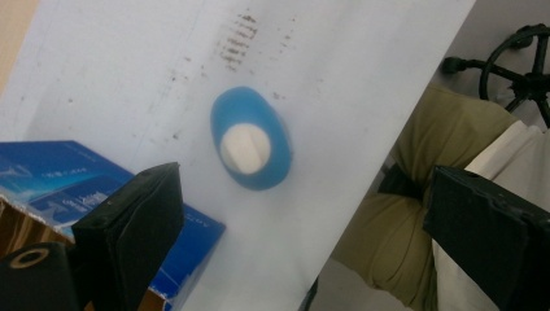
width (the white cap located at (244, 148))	0.03 m
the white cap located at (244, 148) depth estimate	0.18 m
